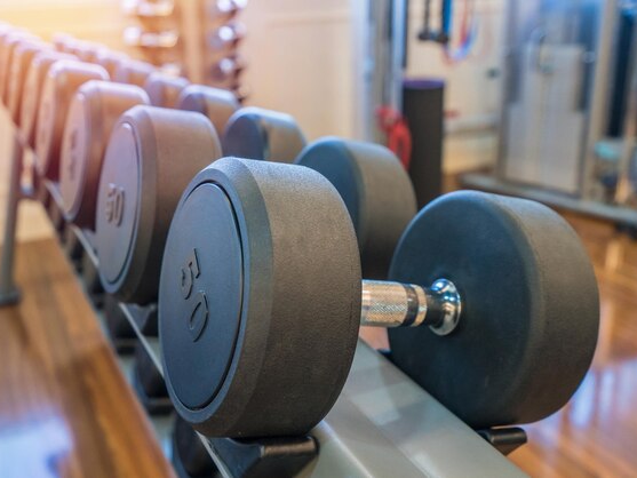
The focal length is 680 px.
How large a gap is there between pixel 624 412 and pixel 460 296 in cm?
115

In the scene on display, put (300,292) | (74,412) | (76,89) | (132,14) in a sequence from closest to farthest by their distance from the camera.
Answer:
(300,292)
(76,89)
(74,412)
(132,14)

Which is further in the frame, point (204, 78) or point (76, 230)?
point (204, 78)

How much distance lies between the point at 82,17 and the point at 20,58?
1.35 m

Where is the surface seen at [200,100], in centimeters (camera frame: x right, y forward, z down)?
(-18, 105, -21)

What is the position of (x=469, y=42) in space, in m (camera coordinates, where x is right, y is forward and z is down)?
(0.78, 3.52, -1.01)

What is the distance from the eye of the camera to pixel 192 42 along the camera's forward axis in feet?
10.1

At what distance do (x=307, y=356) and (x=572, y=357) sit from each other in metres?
0.26

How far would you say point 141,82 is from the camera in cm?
136

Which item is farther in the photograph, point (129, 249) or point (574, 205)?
point (574, 205)

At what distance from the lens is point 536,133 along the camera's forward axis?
3.34 meters

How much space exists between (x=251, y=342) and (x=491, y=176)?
3.39 meters

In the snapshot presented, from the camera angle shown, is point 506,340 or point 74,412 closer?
point 506,340

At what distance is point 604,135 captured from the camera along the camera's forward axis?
3.31 m

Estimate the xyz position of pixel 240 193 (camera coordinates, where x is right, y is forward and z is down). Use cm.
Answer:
(-6, 51, -3)

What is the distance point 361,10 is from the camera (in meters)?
3.07

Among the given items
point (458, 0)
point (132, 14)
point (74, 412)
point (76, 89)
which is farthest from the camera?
point (458, 0)

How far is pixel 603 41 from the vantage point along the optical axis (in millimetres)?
2925

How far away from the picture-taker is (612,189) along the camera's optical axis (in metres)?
3.04

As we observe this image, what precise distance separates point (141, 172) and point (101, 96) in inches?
11.6

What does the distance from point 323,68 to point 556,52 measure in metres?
1.11

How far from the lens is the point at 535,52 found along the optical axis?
325 centimetres

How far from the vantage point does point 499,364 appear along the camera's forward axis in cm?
62
